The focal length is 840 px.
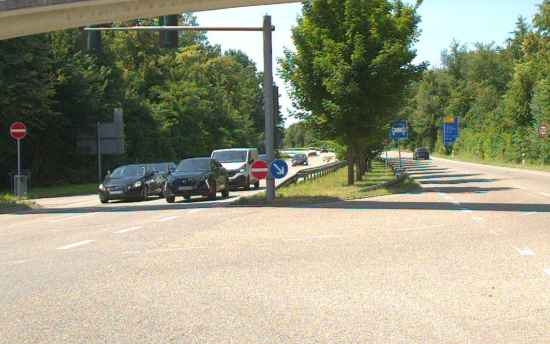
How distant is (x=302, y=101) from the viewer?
34.5 m

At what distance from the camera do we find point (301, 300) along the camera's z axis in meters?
8.89

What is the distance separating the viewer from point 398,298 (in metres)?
8.84

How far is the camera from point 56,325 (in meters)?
7.91

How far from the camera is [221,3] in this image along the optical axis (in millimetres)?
24524

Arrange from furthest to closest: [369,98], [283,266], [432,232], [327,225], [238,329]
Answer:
[369,98] > [327,225] > [432,232] > [283,266] > [238,329]

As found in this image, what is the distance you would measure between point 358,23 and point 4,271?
77.7ft

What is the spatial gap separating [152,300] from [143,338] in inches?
74.6

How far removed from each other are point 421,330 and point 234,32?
20573 mm

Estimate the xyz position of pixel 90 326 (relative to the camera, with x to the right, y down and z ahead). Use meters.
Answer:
(-1.69, 1.35, 7.78)

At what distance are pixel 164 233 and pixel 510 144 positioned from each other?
63.3 meters

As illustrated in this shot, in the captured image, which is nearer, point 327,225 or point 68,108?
point 327,225

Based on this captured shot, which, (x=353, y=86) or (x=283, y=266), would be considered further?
(x=353, y=86)

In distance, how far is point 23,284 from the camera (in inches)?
410

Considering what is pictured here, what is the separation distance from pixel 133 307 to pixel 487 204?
17221mm

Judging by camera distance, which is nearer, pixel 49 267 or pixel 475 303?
pixel 475 303

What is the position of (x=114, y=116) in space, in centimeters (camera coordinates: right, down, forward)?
(-1097, -366, 5785)

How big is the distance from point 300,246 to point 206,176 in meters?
16.5

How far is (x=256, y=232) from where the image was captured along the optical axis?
54.4 feet

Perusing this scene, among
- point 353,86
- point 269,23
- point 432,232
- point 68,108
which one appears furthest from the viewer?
point 68,108

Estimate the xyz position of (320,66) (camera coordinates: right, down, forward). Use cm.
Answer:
(179, -395, 3273)

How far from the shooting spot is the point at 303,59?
33.3 metres

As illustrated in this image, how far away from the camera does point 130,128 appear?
69358mm
